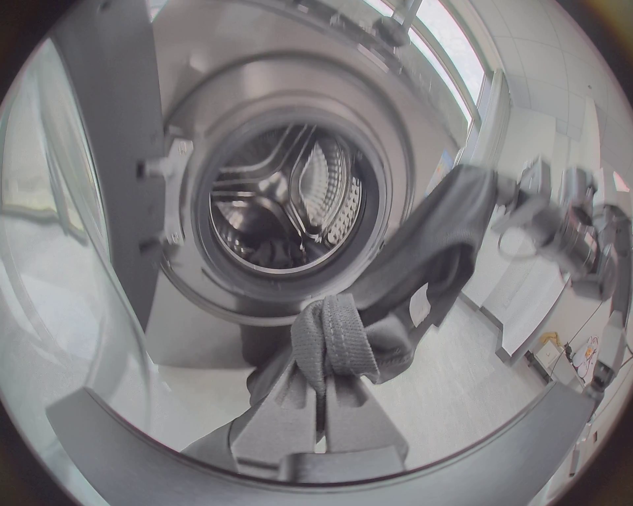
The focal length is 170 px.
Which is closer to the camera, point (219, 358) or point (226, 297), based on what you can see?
point (226, 297)

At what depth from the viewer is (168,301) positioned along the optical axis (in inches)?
8.94

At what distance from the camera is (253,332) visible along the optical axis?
34.5 centimetres

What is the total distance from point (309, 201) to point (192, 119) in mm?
438

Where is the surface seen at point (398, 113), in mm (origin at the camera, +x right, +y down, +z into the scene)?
(128, -218, 204)

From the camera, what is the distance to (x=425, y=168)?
0.282 meters

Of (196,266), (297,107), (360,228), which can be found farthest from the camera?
(360,228)

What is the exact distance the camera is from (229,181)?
420 mm

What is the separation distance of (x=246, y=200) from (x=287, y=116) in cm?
34.6

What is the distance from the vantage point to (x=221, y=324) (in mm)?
297

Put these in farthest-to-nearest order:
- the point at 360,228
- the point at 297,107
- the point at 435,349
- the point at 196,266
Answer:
1. the point at 435,349
2. the point at 360,228
3. the point at 196,266
4. the point at 297,107

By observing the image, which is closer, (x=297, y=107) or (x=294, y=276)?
(x=297, y=107)

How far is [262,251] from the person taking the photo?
38.8 cm

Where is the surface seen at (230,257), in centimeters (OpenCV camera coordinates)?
(-16.2, 0.9, 30.3)

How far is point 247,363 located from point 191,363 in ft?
0.507

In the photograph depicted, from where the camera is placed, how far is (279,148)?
1.371ft

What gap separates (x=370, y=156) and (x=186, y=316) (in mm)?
417

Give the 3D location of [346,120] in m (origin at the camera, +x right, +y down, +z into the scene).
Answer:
(0.040, -0.178, 0.193)

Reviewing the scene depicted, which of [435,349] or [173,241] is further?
[435,349]

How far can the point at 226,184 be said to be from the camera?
423 millimetres

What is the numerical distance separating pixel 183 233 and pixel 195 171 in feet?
0.281

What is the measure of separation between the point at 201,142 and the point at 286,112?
104mm

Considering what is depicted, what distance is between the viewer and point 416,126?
224 mm
